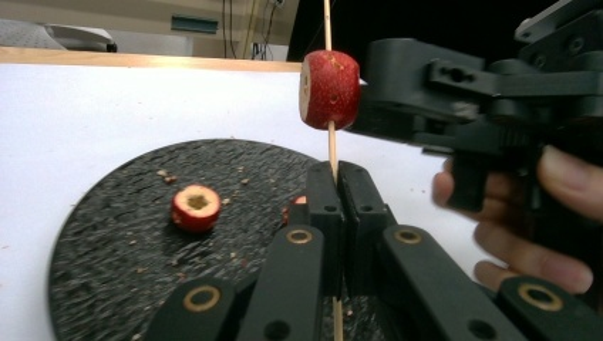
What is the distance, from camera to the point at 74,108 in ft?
0.89

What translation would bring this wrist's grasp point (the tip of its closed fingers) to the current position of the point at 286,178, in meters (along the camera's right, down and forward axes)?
(-0.022, 0.000, 0.143)

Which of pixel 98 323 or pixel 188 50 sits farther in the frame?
pixel 188 50

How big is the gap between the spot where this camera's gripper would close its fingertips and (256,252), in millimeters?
101

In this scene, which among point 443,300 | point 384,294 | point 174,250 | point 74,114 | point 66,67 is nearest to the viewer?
point 443,300

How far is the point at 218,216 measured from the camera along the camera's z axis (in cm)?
20.7

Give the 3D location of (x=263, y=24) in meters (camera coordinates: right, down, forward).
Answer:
(-0.183, -0.729, 1.539)

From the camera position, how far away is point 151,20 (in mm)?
1275

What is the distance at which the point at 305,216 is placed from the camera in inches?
3.32

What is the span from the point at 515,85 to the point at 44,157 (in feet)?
0.92

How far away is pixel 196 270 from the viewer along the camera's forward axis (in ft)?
0.56

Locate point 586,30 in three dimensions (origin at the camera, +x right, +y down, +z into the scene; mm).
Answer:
(128, -63, 138)

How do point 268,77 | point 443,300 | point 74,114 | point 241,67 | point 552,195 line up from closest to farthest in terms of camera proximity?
point 443,300 → point 552,195 → point 74,114 → point 268,77 → point 241,67

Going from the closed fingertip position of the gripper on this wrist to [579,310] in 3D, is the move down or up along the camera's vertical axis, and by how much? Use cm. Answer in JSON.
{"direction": "down", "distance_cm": 1.7}

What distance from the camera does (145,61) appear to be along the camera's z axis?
40.9 cm

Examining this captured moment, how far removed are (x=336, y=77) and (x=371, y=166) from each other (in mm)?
256

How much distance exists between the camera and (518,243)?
0.447 ft

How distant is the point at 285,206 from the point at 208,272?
0.259 ft

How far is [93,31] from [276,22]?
0.83m

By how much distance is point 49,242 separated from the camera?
16.9 cm

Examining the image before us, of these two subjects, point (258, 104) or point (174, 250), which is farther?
point (258, 104)

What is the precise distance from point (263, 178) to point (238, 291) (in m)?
0.19

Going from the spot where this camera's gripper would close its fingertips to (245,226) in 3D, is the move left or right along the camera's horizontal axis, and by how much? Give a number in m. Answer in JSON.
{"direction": "left", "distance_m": 0.048}

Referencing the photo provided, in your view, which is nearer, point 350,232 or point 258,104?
point 350,232

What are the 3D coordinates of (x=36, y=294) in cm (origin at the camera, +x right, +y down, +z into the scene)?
(-12.7, 6.0, 14.7)

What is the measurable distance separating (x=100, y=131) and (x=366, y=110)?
226mm

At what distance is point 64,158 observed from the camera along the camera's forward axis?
0.726ft
